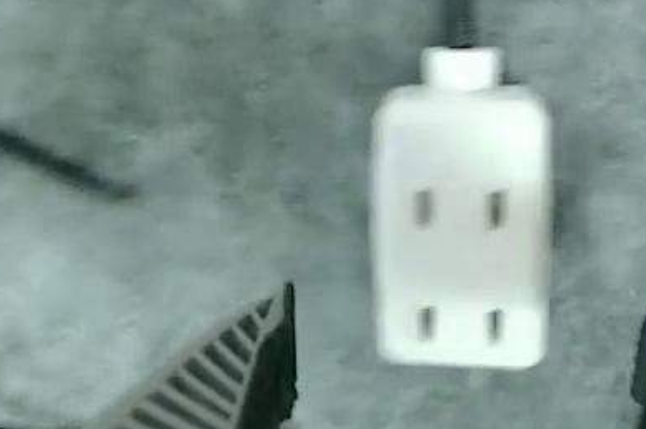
How wide does the hand have to open to take the white outlet socket block? Measure in millimetres. Reply in plain English.
About 34 mm across.
how long is the thing, the white outlet socket block
Measure in millimetres. Reply in plain English.
Maybe 64 mm.
